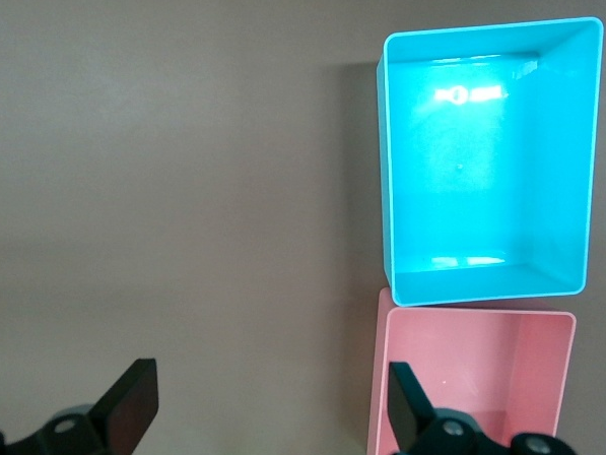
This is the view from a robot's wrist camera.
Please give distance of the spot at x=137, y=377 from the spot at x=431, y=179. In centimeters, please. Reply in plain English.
Somewhere around 49.1 cm.
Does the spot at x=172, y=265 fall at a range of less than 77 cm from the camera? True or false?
True.
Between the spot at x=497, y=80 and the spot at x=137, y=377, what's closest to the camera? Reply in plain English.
The spot at x=137, y=377 is the nearer one.
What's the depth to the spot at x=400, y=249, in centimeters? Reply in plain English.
56.3 cm or so.
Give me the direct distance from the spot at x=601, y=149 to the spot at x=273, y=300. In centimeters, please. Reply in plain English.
My estimate is 50.7 cm.
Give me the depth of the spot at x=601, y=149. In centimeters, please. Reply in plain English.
The depth is 54.4 cm.
